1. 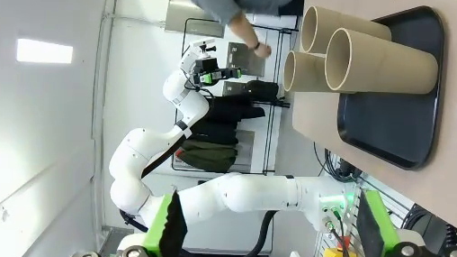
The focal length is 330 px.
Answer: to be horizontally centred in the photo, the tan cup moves left.
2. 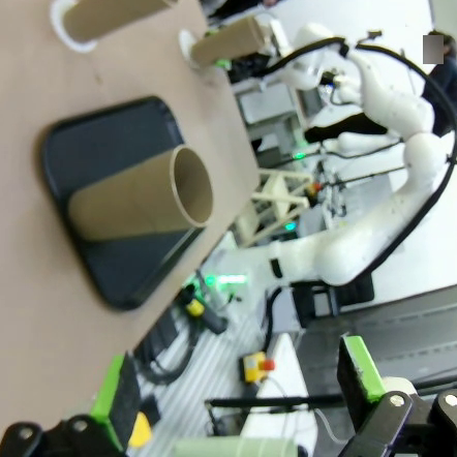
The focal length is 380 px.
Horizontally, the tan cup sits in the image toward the left.
